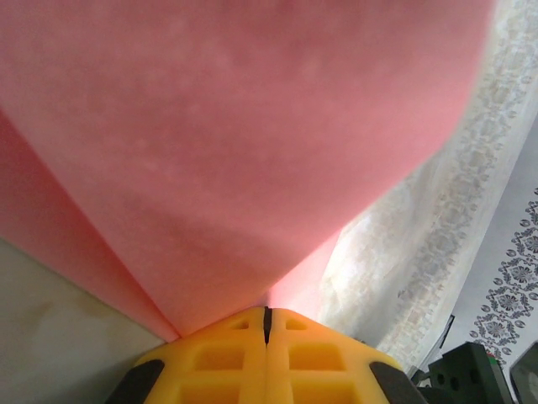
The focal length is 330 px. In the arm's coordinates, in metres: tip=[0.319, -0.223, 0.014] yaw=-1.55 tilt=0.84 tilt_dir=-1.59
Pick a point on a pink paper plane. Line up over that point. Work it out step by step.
Pink paper plane: pixel (236, 151)
Spot straight below the gripper: (256, 318)
Error right in the picture ≈ -0.005 m
Error up in the picture ≈ 0.052 m
Picture right, in the arm's axes = (cos(yaw), sin(yaw)) = (cos(-1.55), sin(-1.55)) = (0.021, -1.000)
Picture up, in the arm's axes = (-sin(yaw), cos(yaw)) = (1.000, 0.021)
Move = error right * picture right + error up * picture up = -0.005 * (0.021, -1.000) + 0.052 * (1.000, 0.021) = (0.052, 0.006) m
New position = tip + move = (0.319, -0.223) + (0.052, 0.006) = (0.371, -0.217) m
Distance to move = sqrt(0.052^2 + 0.006^2) = 0.052 m
Lined up to begin with (within 0.02 m)? 0.052 >= 0.02, so no
